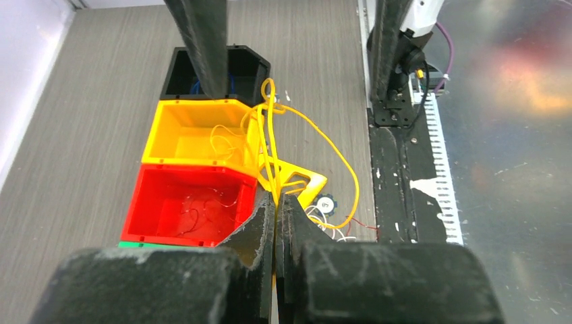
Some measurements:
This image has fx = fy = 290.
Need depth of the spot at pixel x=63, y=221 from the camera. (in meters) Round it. I'd estimate 0.52 m.
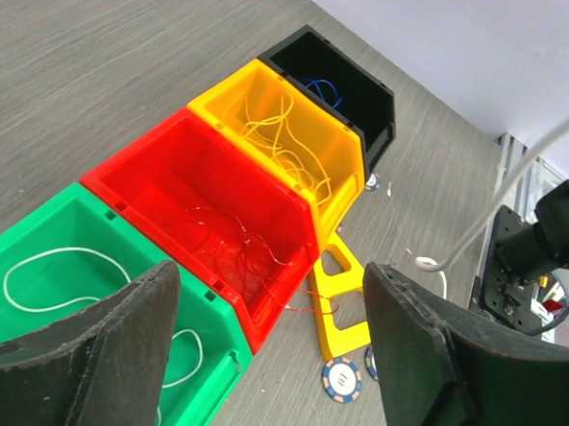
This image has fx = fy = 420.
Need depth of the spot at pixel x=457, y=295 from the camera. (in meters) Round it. I'd estimate 0.50 m.
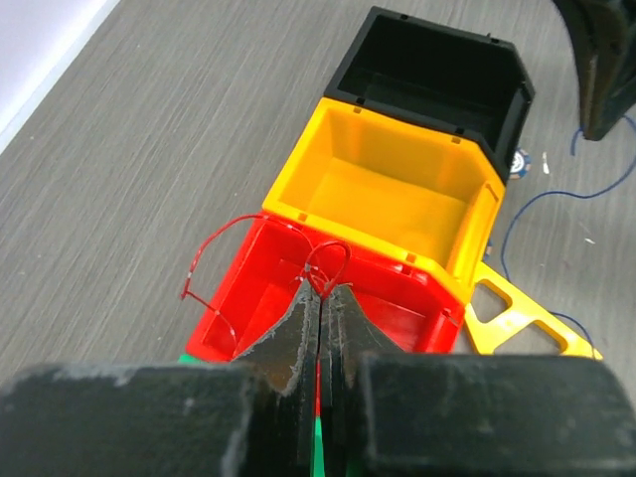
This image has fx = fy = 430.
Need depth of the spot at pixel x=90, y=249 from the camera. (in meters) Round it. I'd estimate 0.43 m.
